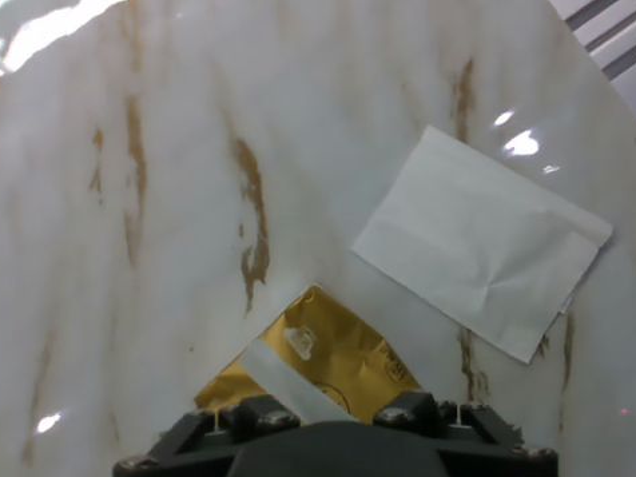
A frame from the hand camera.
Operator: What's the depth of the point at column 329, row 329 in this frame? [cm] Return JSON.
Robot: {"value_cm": 33.7}
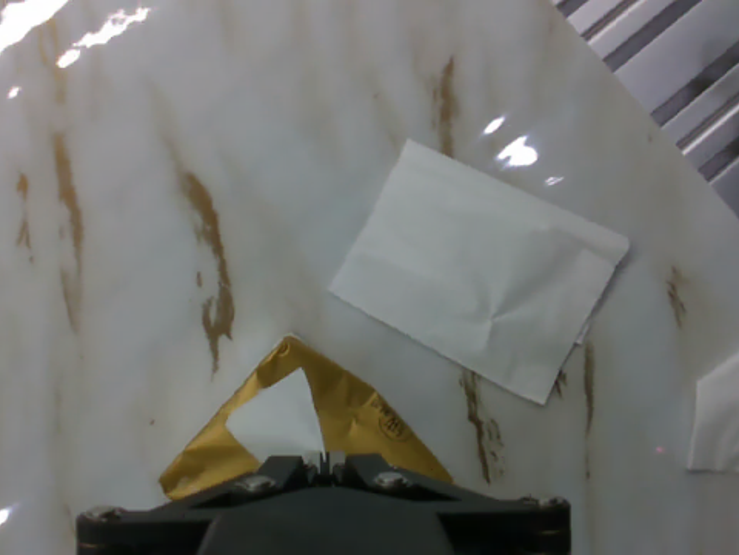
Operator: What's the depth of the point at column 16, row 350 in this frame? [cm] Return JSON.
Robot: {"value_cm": 36.7}
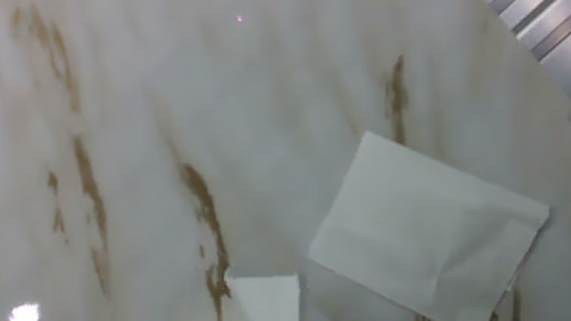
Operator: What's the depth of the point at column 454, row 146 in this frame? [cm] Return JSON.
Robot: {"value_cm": 44.8}
